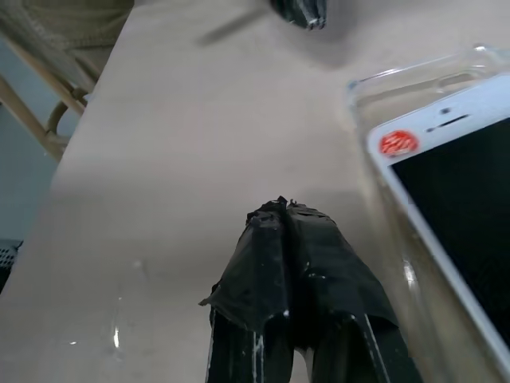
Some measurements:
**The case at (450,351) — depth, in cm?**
8.0 centimeters

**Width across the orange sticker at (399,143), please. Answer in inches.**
0.5 inches

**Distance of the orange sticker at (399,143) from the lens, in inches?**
4.4 inches

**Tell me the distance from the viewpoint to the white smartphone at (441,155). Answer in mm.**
104 millimeters

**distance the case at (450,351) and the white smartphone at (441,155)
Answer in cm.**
5.9 centimeters

